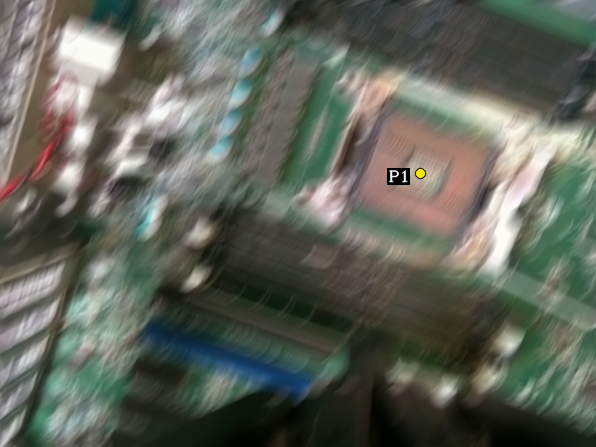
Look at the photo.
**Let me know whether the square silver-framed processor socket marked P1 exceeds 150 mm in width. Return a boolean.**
False

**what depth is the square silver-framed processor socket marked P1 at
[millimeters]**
202

